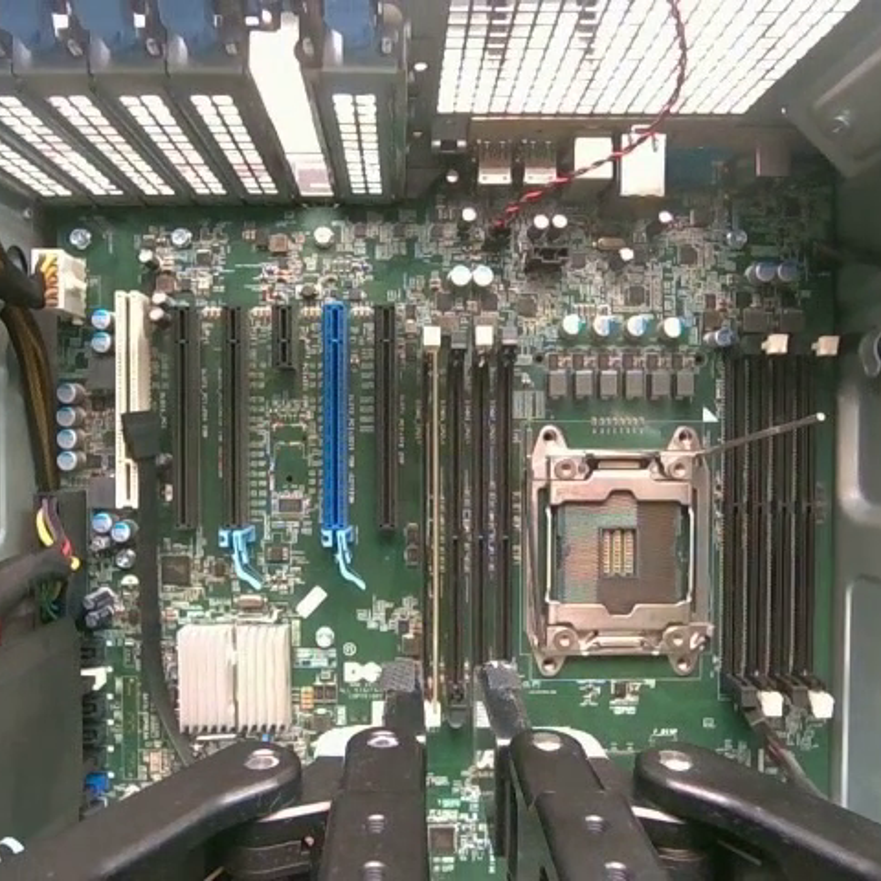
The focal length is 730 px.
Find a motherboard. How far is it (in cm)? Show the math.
Position in the image: (443, 421)
Edge pixels: (91, 559), (828, 498)
Span in the image = sqrt((828 - 91)^2 + (559 - 498)^2) = 740 px
Physical span: about 30.7 cm
Distance from the camera = focal length * physical span / span in the image = 730 * 30.7 / 740 = 30.3 cm
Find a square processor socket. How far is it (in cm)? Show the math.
Position in the image: (619, 518)
Edge pixels: (619, 450), (619, 654)
Span in the image = 654 - 450 = 204 px
Physical span: about 8.3 cm
Distance from the camera = focal length * physical span / span in the image = 730 * 8.3 / 204 = 29.7 cm
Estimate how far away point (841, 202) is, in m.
0.293
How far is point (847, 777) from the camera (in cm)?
29.4
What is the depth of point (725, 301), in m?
0.297
